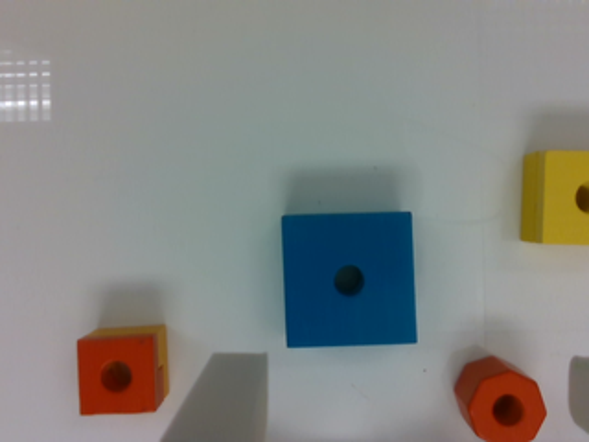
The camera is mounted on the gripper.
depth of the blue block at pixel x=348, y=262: 30 cm
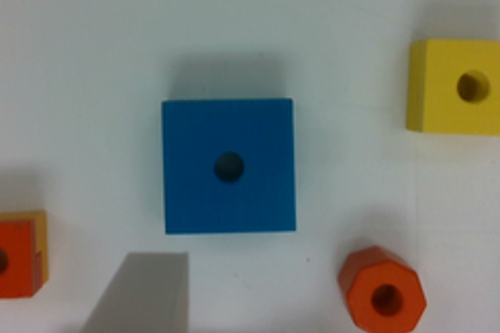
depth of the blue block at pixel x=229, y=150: 33 cm
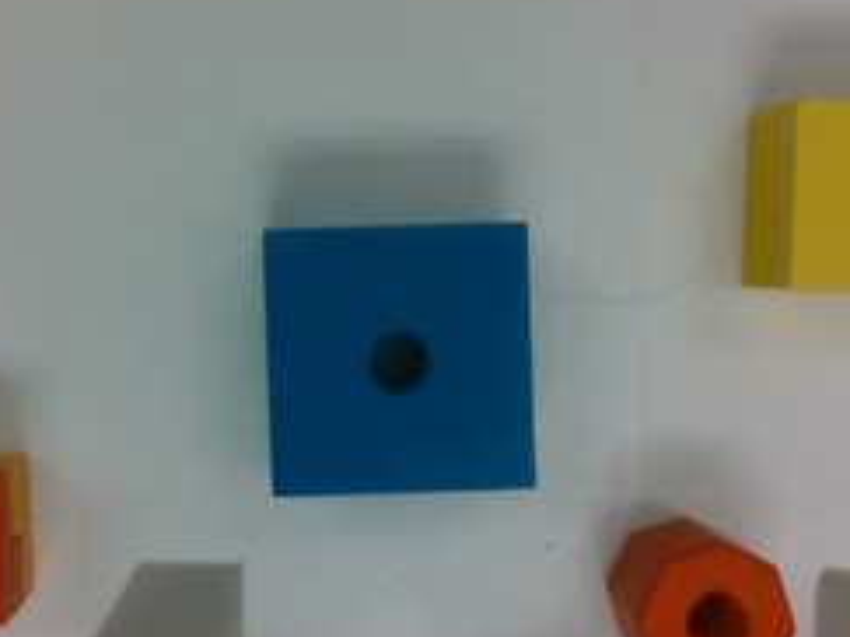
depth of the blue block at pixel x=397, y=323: 28 cm
